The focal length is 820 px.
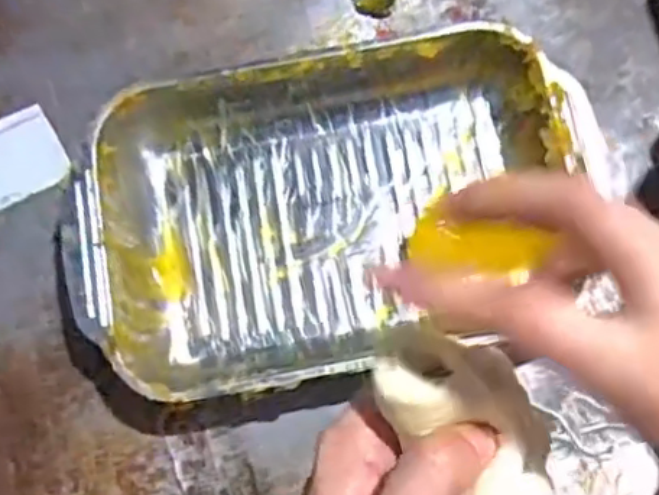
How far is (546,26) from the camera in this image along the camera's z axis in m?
0.781

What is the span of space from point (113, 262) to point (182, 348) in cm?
9.5

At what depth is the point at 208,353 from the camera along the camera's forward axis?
725 millimetres

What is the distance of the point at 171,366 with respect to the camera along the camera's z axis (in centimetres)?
70.8

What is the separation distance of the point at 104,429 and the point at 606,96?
54.2cm

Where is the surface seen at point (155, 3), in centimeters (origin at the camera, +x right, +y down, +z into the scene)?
(-17.8, -25.1, 87.9)

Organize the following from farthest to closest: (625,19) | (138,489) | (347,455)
(625,19)
(138,489)
(347,455)

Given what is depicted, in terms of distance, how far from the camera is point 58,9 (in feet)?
2.954

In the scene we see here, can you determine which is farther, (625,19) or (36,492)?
(625,19)

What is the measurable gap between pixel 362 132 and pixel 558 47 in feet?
0.671

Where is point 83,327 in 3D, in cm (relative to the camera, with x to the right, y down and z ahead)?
(-19.6, 6.5, 66.8)

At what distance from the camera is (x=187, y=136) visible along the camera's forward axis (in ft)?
2.579

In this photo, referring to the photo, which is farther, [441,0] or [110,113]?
[441,0]

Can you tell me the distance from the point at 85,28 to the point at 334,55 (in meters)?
0.310

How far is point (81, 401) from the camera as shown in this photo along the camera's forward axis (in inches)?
28.28

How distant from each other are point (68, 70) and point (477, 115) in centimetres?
42.9

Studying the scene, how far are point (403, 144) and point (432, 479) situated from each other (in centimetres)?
54.0

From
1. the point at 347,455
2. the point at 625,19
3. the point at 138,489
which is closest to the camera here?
the point at 347,455

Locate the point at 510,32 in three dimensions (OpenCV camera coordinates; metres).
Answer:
(0.156, -0.184, 0.701)

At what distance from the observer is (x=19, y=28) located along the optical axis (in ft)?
2.936

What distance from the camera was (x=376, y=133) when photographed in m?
0.770

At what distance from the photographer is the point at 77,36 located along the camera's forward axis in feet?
2.918
